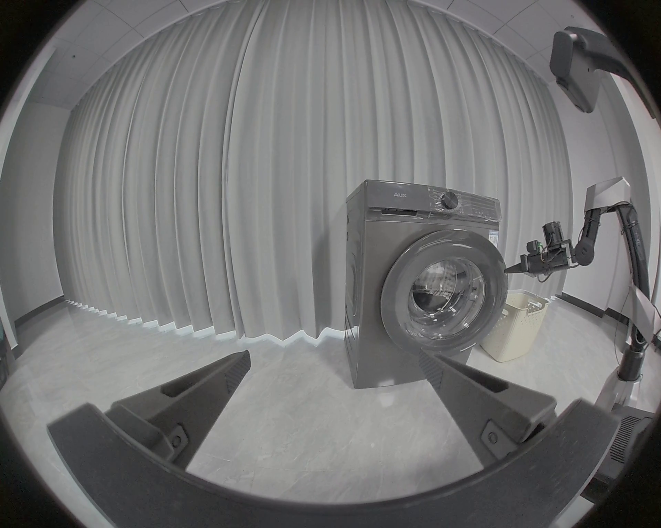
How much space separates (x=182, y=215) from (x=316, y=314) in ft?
3.27

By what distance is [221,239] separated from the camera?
0.92 m

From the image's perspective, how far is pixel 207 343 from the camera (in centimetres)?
94.5

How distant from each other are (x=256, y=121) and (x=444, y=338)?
1403mm

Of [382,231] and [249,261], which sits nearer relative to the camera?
[382,231]

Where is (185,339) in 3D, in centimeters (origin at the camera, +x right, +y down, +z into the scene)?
(-97.6, 51.8, 95.3)

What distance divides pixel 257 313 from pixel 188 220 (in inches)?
27.54

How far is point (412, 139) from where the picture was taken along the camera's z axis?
2.788 ft

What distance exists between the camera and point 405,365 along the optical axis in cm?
65.8

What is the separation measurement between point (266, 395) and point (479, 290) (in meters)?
1.01

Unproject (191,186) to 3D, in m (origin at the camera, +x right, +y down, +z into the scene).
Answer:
(-0.797, -0.447, 0.824)

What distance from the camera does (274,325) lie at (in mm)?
1025

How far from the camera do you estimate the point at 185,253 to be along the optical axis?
2.951 ft

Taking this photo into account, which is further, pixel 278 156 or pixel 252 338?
pixel 252 338

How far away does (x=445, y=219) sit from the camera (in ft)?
1.72

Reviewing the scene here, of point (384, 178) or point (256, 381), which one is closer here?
point (256, 381)

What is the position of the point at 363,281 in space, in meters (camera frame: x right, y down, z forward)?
(0.108, 0.058, 0.569)

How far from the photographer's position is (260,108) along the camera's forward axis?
0.75 m

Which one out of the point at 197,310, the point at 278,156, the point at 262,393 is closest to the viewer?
the point at 262,393

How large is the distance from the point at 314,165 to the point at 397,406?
1.18m

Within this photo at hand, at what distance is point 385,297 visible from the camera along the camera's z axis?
55.1cm

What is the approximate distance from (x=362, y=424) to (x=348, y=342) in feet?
1.24

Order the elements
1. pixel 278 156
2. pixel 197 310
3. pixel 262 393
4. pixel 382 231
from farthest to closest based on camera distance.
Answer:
pixel 197 310 → pixel 278 156 → pixel 262 393 → pixel 382 231
